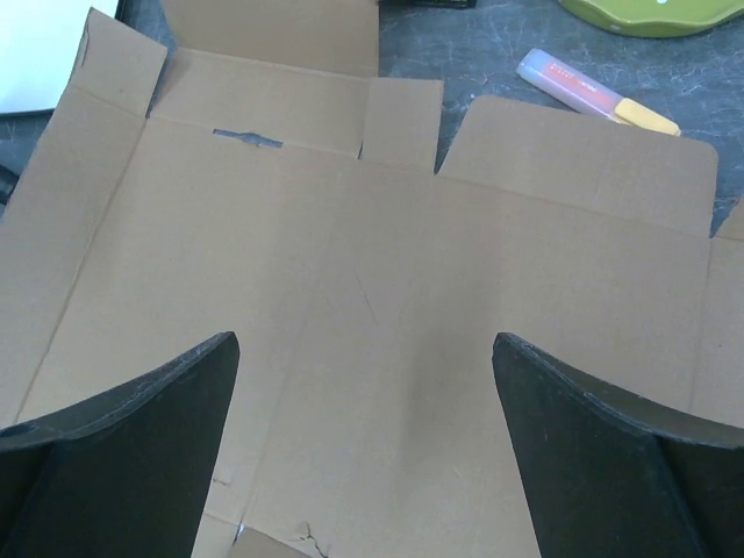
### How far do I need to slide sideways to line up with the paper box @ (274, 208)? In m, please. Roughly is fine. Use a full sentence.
Measured sideways from the fingers, the position of the paper box @ (274, 208) is 0.07m left.

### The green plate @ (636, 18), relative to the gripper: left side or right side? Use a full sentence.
To center on the green plate @ (636, 18), the arm must translate right.

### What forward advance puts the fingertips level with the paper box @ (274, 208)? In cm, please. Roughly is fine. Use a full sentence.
The paper box @ (274, 208) lies ahead of the gripper tips, along the gripper axis, by 17cm.

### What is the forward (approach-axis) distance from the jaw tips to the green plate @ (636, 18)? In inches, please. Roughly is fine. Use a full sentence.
Moving straight along its axis, the tool tip reaches the level of the green plate @ (636, 18) after 10in.

